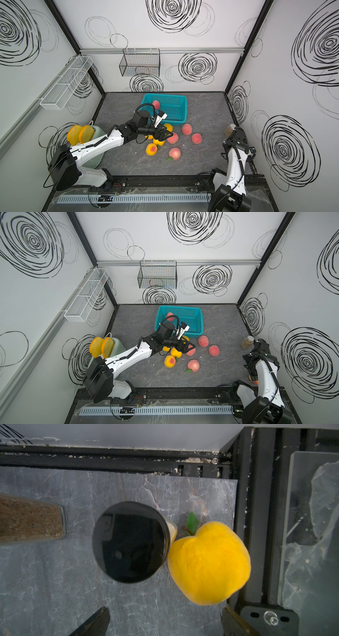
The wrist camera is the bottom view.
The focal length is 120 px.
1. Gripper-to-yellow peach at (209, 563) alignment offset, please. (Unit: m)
Right by 0.030 m, then up by 0.021 m
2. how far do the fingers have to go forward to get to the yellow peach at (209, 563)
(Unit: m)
0.014 m
